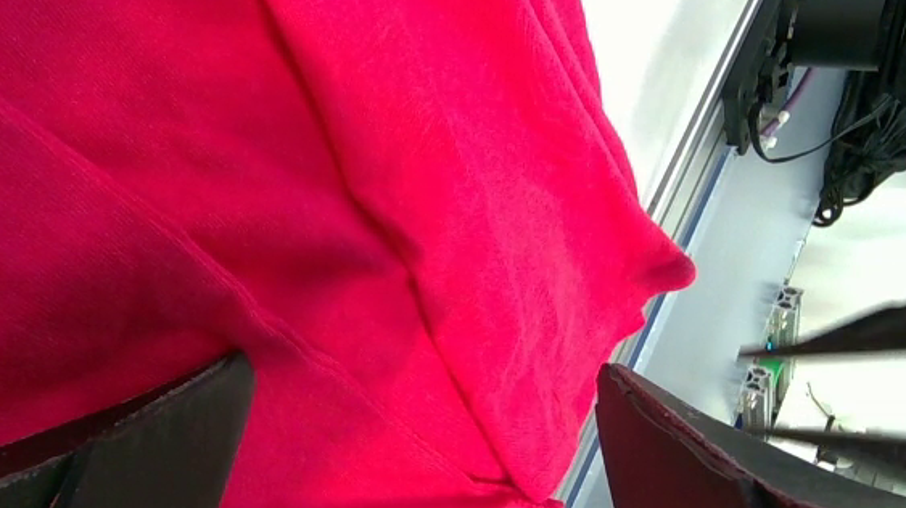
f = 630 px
Figure out the distance from the fingertips to the cloth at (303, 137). Report lengths in mm.
60mm
